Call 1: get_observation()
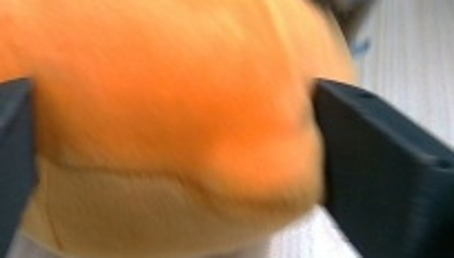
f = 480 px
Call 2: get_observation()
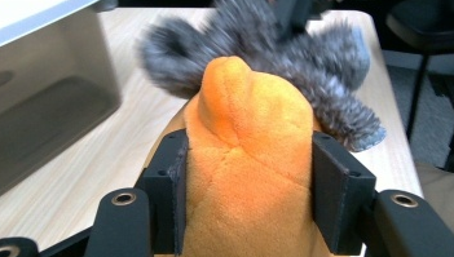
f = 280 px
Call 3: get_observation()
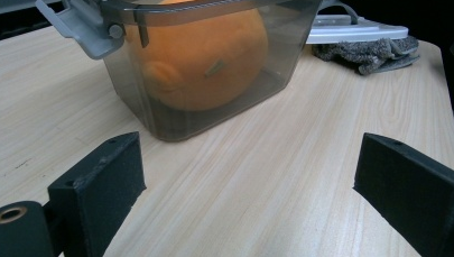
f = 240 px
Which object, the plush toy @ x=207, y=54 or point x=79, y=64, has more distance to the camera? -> point x=79, y=64
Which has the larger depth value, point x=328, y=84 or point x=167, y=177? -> point x=328, y=84
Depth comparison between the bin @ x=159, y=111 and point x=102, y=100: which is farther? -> point x=102, y=100
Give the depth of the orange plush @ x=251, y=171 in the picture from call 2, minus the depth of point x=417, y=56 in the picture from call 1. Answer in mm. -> -187 mm
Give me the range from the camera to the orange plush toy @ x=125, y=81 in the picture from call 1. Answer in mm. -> 103 mm
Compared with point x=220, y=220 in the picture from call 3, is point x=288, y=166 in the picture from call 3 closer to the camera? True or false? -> false
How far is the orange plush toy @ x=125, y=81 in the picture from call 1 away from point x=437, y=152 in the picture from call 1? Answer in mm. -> 59 mm
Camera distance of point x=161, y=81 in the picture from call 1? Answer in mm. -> 103 mm
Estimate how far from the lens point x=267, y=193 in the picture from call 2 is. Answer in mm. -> 83 mm
